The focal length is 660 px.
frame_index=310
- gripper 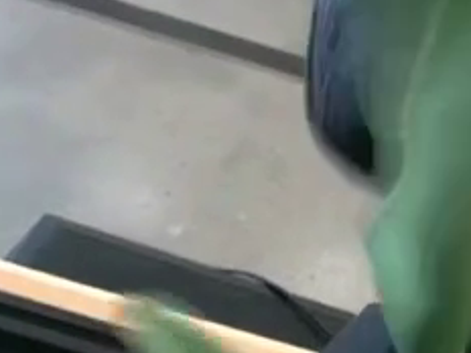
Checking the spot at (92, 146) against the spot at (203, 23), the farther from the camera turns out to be the spot at (203, 23).
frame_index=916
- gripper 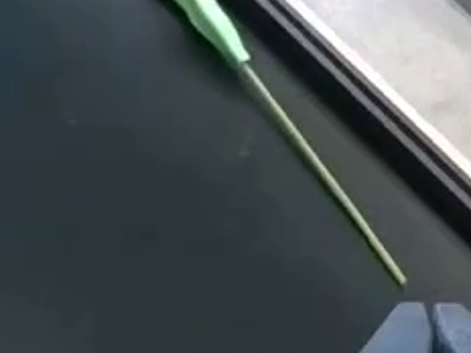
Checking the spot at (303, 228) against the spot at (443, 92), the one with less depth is the spot at (303, 228).
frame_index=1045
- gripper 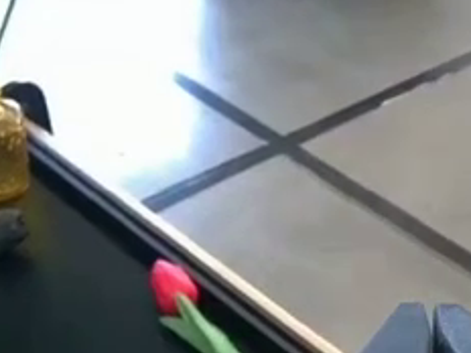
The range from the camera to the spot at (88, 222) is 0.66 m.
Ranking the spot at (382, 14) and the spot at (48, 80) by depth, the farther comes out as the spot at (382, 14).
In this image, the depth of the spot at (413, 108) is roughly 2.46 m.
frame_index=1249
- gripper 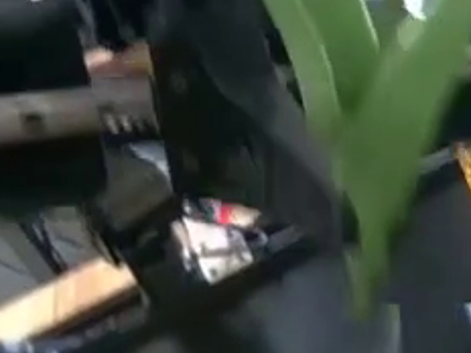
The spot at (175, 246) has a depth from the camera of 0.66 m.
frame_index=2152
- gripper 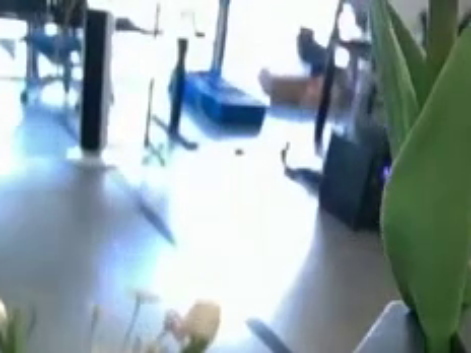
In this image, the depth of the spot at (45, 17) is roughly 4.18 m.
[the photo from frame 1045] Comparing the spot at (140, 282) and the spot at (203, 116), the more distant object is the spot at (203, 116).
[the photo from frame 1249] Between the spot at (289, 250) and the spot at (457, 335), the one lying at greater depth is the spot at (289, 250).
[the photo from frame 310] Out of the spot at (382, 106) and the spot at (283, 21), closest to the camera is the spot at (382, 106).
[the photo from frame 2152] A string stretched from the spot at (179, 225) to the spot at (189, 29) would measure 2.11 m.
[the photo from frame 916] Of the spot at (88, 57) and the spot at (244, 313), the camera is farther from the spot at (88, 57).
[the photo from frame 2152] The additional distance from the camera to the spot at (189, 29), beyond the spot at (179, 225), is 1.64 m.
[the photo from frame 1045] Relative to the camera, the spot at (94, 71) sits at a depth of 2.63 m.
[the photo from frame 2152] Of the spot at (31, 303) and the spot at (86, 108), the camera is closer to the spot at (31, 303).
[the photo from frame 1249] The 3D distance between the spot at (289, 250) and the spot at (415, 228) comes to 0.13 m.
